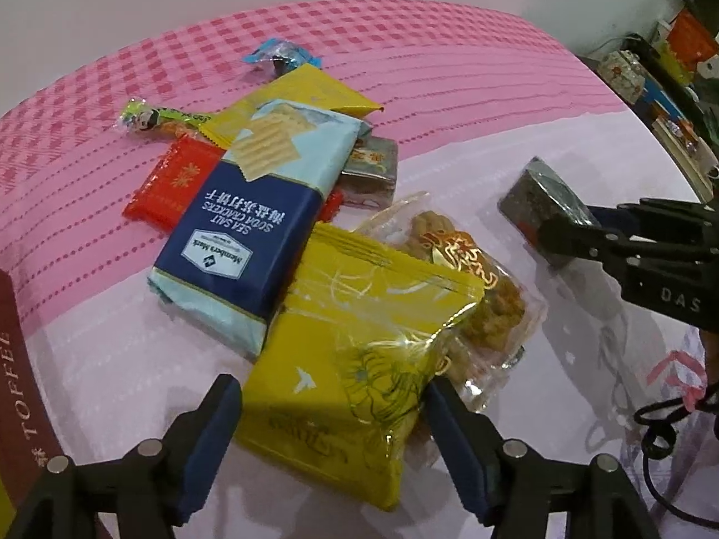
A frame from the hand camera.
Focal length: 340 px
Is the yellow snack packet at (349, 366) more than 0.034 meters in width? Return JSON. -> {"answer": true}
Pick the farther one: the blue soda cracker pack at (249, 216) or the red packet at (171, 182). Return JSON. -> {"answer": "red packet"}
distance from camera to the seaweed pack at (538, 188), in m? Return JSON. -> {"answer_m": 0.159}
